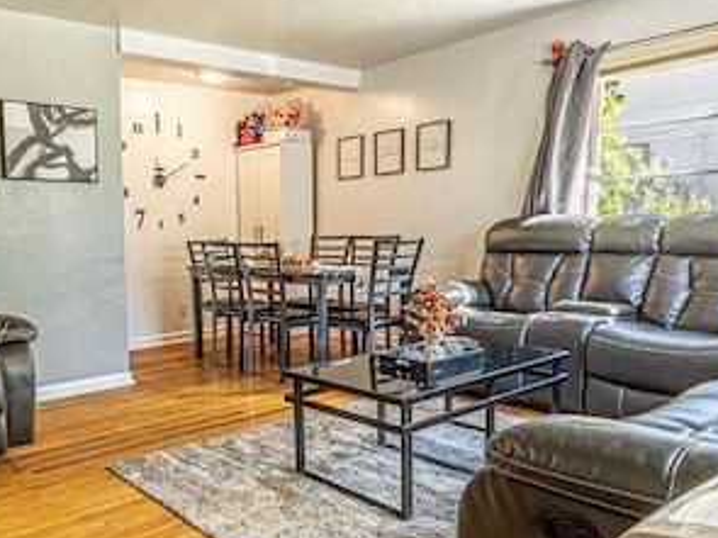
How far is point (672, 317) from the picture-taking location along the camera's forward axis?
12.4ft

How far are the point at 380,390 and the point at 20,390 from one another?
1510 mm

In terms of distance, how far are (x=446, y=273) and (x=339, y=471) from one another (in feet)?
9.20

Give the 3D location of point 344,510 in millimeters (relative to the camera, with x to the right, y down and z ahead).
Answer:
(-71, 868, 2349)

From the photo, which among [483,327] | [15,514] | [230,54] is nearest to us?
[15,514]

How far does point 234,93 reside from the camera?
620 cm

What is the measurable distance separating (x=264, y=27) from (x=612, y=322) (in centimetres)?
268

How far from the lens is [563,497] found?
1.29 m

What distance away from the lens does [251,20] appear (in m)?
4.10

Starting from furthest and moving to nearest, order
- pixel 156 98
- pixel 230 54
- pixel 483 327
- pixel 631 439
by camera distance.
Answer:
pixel 156 98, pixel 230 54, pixel 483 327, pixel 631 439

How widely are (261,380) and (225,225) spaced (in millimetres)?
2362

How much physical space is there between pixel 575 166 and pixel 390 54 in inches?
66.7

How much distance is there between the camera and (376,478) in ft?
8.63

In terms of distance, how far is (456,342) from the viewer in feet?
9.31

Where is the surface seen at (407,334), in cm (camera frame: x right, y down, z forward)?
(23, 39, 394)

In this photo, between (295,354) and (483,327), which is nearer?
(483,327)

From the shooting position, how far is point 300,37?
15.1 feet

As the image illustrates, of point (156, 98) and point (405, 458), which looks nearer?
point (405, 458)

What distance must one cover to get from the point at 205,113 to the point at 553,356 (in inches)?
164

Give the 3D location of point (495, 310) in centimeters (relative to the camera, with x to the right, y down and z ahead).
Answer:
(76, 26, 426)

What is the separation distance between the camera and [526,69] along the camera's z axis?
4831 millimetres

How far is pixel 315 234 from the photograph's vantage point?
6.15 meters
